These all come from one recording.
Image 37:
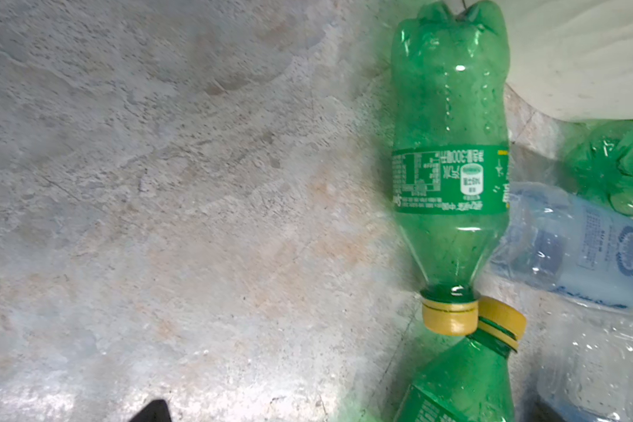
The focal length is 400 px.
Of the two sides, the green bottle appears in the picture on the right.
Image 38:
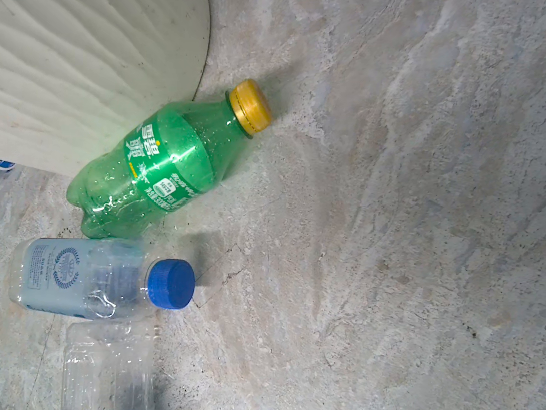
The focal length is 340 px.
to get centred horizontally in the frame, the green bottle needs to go right.
